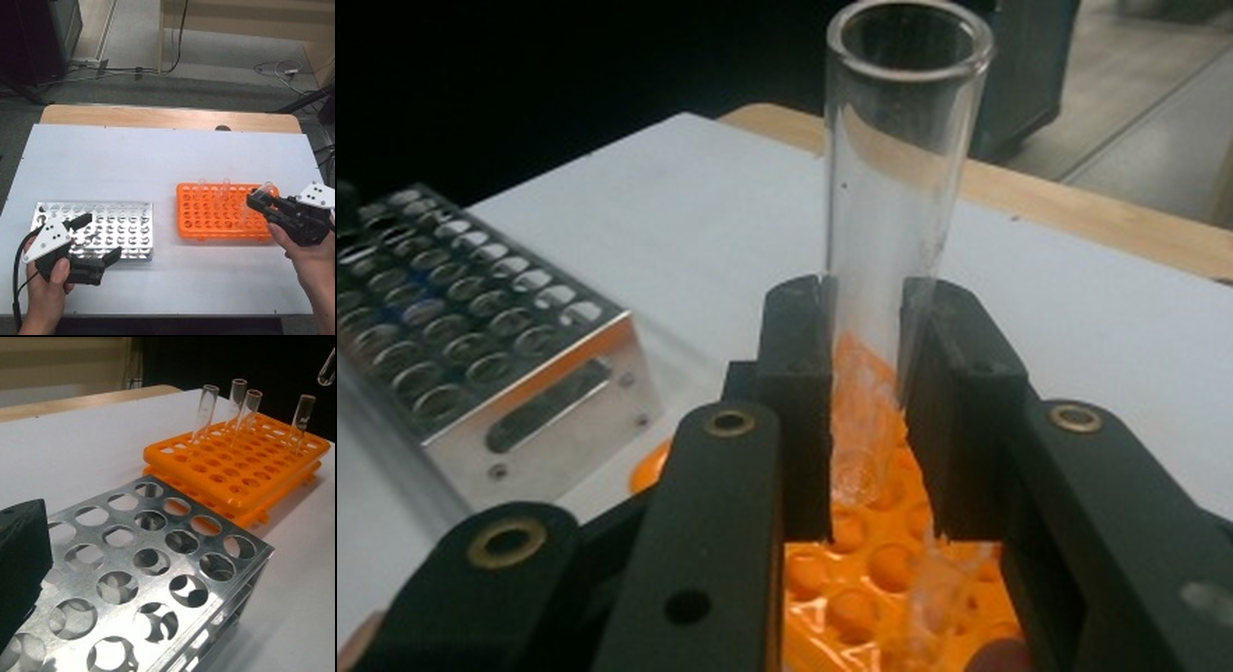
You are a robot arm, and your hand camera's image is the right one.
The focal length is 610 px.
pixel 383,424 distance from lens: 362mm
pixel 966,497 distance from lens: 81mm
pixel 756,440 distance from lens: 70mm
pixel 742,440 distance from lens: 70mm
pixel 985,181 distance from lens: 534mm
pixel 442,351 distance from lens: 286mm
